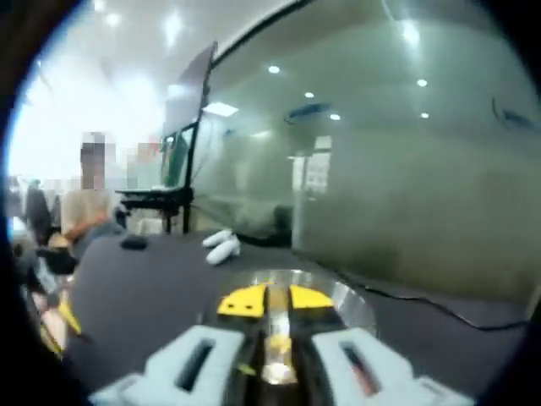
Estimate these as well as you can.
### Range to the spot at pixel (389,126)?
It's 0.402 metres away.

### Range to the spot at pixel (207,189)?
It's 1.237 metres away.

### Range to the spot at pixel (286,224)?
It's 0.715 metres away.

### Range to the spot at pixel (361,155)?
It's 0.478 metres away.

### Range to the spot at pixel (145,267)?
It's 0.339 metres away.

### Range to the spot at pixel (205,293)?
It's 0.309 metres away.

